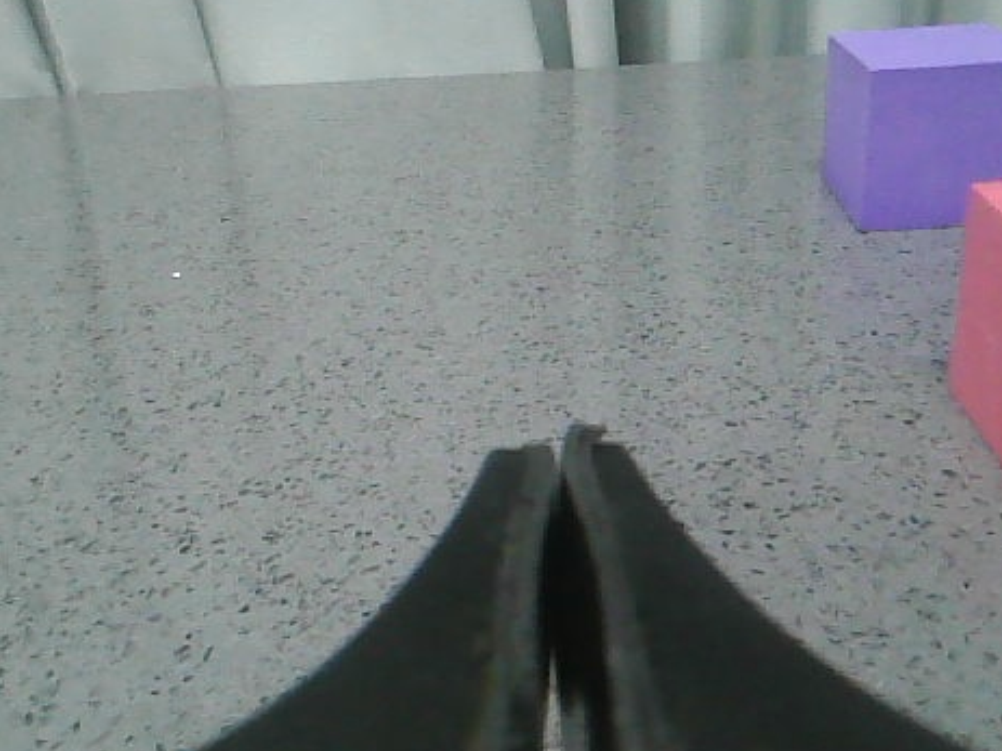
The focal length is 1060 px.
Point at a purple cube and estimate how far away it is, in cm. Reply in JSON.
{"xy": [935, 109], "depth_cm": 36.3}
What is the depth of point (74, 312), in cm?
36.4
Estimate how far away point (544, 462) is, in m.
0.114
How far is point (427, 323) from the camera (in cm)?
34.0
